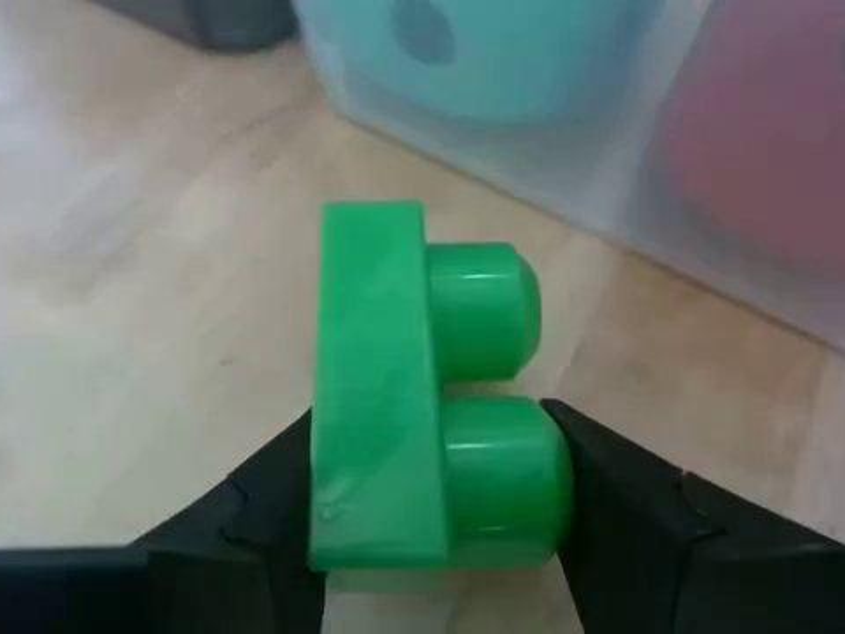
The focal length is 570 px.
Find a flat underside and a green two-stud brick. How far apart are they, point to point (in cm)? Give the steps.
Flat underside: pixel (338, 520), depth ≈ 7.5 cm
Green two-stud brick: pixel (418, 439), depth ≈ 8.0 cm
Offset in the image plane ≈ 1.4 cm
Depth offset = 8.0 - 7.5 = 0.5 cm
Distance = √(offset in the image plane² + depth offset²) = √(1.4² + 0.5²) = 1.5 cm
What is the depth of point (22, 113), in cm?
17.6
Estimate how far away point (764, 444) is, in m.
0.115
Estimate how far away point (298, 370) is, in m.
0.130
